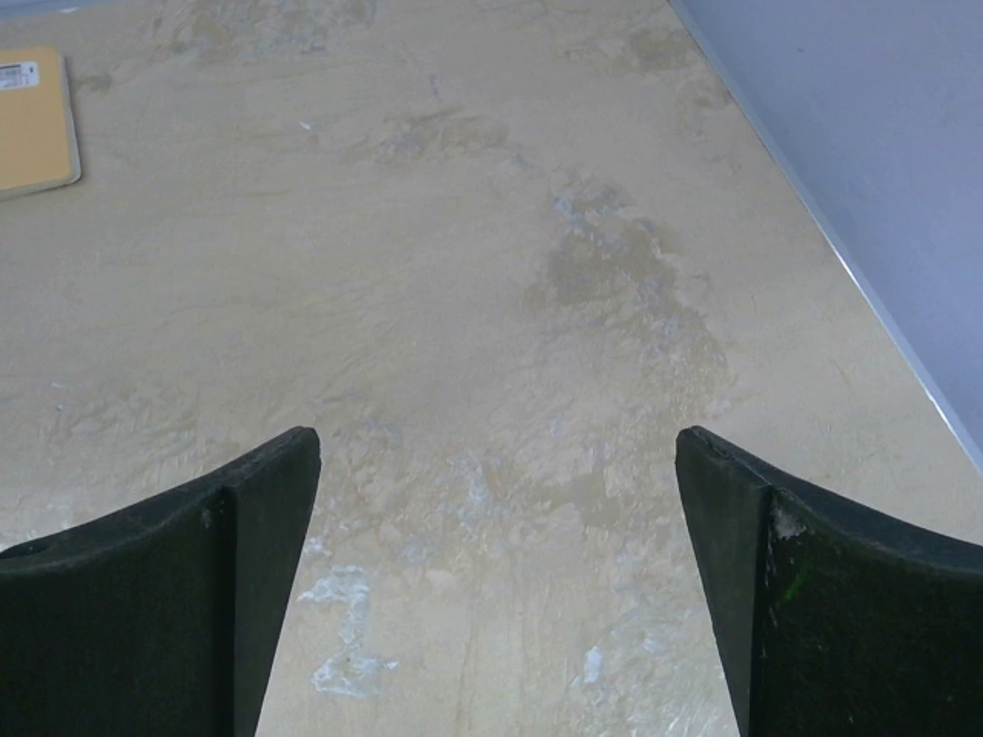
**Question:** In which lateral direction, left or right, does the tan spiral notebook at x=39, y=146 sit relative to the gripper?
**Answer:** left

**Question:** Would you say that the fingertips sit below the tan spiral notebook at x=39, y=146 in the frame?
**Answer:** yes

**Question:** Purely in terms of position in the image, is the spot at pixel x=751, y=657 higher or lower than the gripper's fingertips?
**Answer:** lower

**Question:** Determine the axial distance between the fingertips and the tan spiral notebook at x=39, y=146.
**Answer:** roughly 24.1 cm

